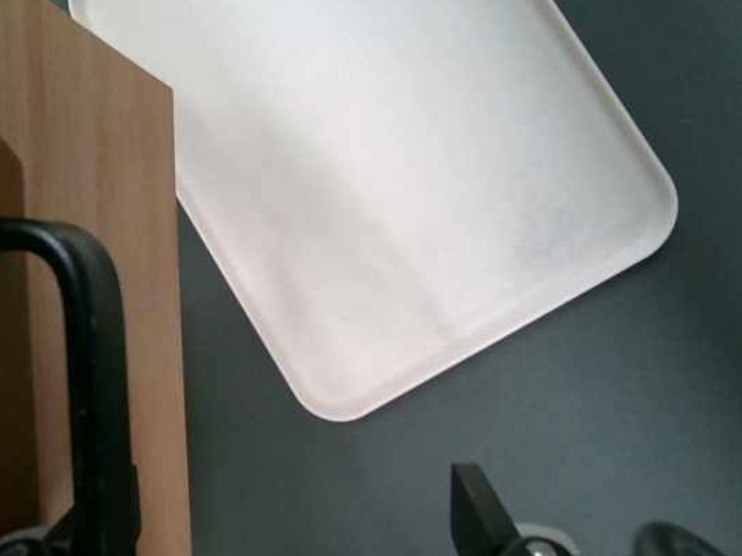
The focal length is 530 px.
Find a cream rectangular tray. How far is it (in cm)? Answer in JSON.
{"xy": [413, 165], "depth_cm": 34.8}
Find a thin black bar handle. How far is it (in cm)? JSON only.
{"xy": [106, 509], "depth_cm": 11.0}
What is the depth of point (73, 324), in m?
0.11
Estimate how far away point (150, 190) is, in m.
0.21
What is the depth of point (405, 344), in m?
0.36
